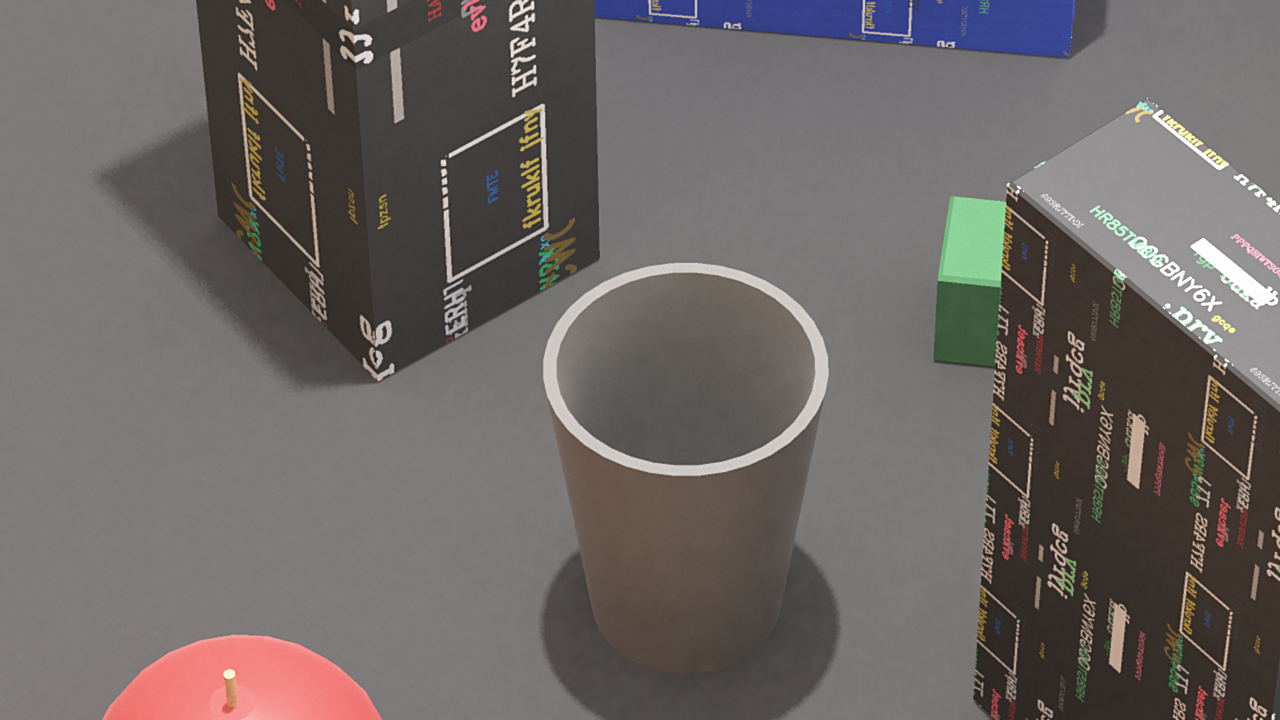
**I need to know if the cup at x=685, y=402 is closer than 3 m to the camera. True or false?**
true

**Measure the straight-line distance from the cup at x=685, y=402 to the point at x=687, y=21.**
0.18 m

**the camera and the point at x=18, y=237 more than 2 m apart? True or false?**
false

